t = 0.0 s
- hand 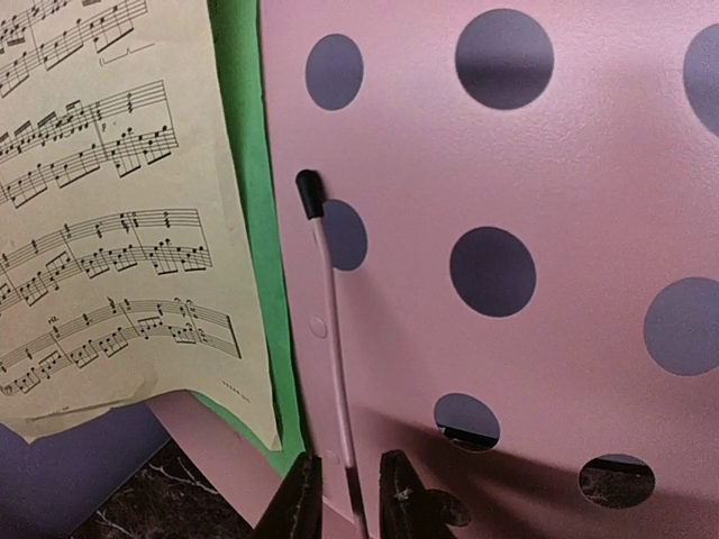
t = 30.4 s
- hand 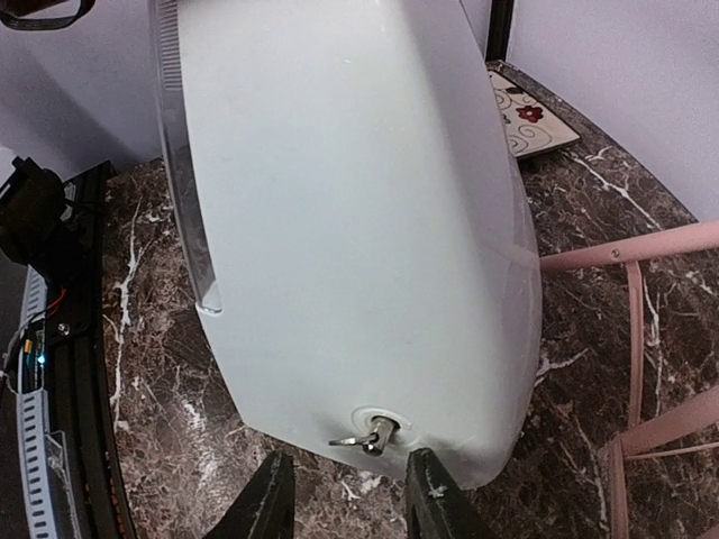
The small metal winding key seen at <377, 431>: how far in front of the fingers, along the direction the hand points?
0.7 cm

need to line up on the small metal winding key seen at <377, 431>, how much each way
Right: 0.7 cm, then up: 0.6 cm

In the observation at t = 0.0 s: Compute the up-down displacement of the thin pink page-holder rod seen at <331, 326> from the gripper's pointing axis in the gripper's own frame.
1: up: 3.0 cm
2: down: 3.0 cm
1

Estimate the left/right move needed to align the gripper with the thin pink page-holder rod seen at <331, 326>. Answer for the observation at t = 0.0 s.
Left: 0.5 cm

